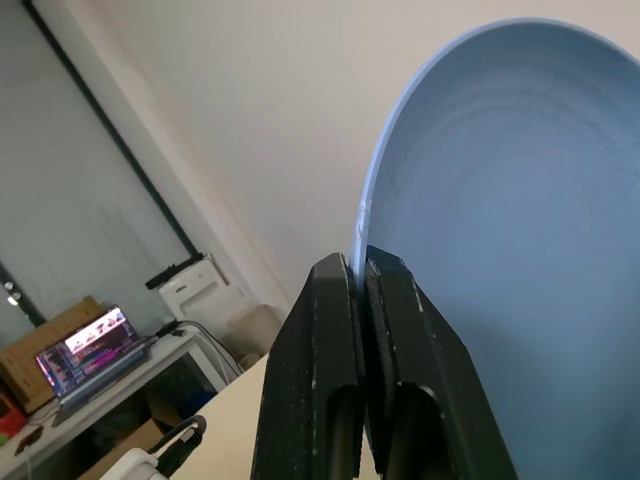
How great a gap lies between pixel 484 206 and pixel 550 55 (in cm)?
5.8

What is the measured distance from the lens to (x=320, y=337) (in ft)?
0.213

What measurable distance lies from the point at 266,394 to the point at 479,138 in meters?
0.115

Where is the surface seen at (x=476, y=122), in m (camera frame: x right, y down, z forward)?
(0.056, -0.040, 0.135)

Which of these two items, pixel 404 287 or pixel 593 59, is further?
pixel 593 59

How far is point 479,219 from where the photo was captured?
13.4cm

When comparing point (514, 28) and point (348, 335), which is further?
point (514, 28)

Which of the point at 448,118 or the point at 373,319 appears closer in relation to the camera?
the point at 373,319

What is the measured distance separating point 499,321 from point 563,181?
0.205ft

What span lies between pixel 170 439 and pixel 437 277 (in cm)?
21.9

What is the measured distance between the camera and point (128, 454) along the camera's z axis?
221 mm

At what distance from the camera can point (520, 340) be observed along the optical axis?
0.134 metres

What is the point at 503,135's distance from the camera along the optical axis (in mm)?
140

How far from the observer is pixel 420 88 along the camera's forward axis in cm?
10.7

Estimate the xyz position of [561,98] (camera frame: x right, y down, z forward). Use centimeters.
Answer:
(9.2, -5.3, 14.6)

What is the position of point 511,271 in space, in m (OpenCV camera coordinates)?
(0.069, 0.011, 0.137)

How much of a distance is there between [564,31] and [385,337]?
130 millimetres

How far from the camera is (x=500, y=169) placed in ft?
0.458

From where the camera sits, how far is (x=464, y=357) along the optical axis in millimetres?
65

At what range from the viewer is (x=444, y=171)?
0.426ft
